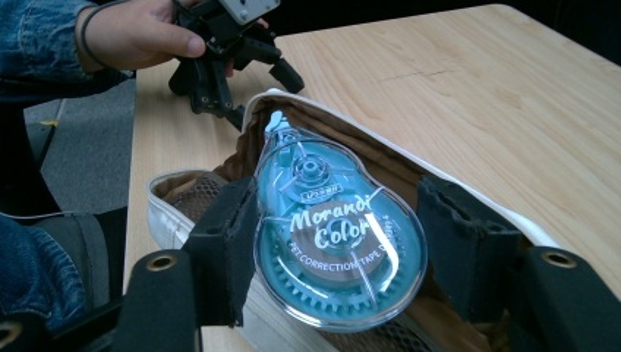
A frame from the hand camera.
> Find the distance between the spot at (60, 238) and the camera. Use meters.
0.324
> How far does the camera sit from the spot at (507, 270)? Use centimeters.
6.9
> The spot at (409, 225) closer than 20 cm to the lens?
Yes
